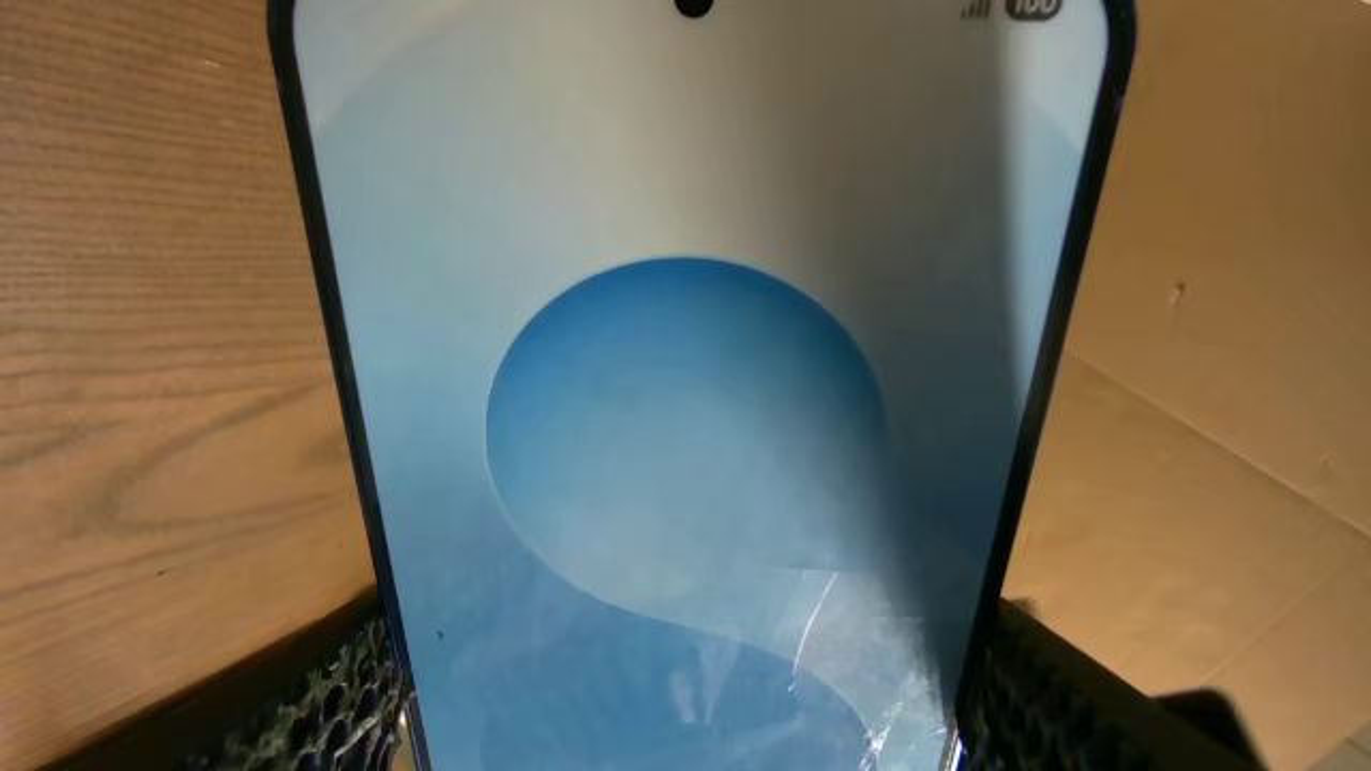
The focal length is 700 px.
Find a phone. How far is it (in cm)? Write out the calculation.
Location: (697, 221)
Opposite edges: (339, 385), (1048, 385)
Apparent size = 1048 - 339 = 709 px
Actual size ≈ 7.7 cm
Distance = focal length * actual size / apparent size = 700 * 7.7 / 709 = 7.6 cm
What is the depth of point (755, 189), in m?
0.068
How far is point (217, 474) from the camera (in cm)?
29.1
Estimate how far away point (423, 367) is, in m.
0.076
